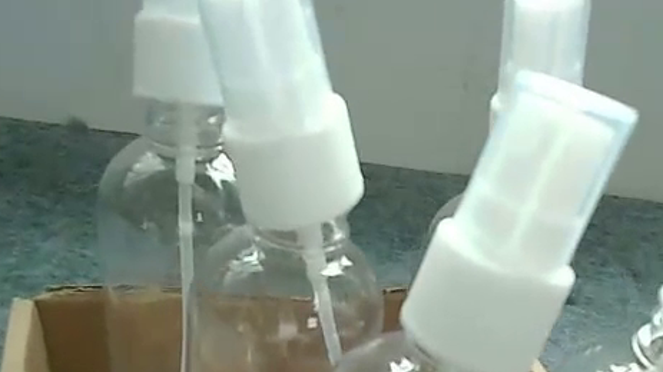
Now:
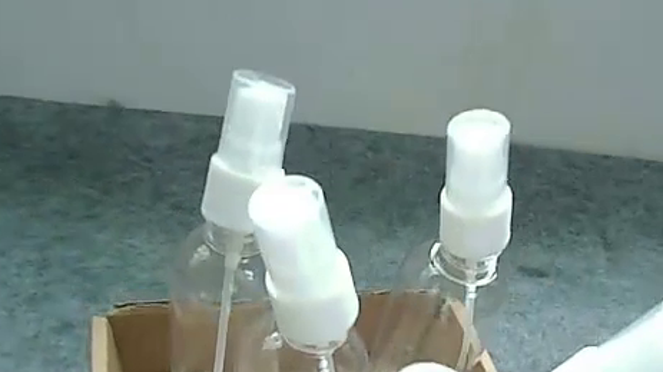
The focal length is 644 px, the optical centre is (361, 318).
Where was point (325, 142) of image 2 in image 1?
hidden
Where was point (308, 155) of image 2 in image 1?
hidden
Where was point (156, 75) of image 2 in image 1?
[127, 89]
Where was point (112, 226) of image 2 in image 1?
[60, 235]
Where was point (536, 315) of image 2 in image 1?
[570, 343]
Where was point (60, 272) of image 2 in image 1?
out of view
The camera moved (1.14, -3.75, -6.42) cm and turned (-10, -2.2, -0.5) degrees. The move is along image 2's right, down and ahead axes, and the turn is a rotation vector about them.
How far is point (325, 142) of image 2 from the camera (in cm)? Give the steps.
Match in image 1: hidden, so can't triangulate
Depth by eye ≈ 42.5 cm
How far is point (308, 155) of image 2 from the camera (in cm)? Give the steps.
Match in image 1: hidden, so can't triangulate
Depth by eye ≈ 41.1 cm
